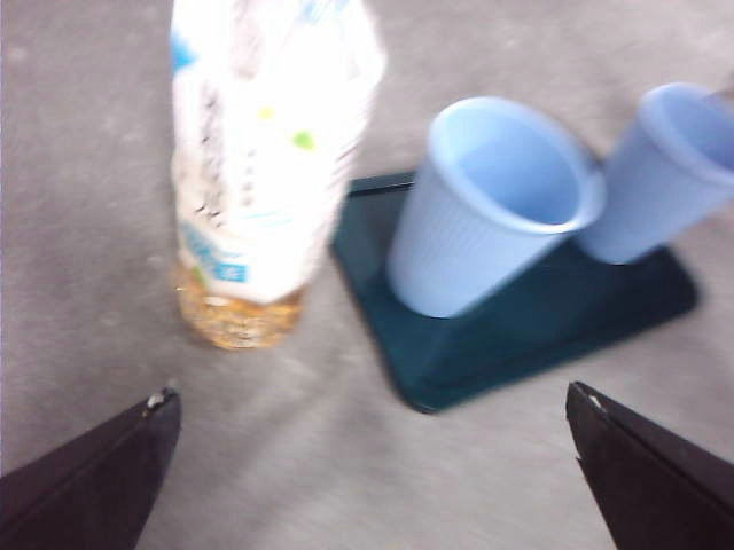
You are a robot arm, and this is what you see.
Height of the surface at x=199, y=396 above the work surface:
0 centimeters
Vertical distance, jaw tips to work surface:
15 centimeters
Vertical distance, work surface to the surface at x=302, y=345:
0 centimeters
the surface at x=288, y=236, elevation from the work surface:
10 centimeters
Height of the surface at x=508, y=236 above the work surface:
10 centimeters
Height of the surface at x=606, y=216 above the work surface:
4 centimeters
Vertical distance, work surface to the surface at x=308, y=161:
14 centimeters
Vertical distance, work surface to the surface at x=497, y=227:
10 centimeters
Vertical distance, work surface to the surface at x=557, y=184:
9 centimeters
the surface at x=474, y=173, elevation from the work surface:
7 centimeters
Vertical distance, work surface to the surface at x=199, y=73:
16 centimeters
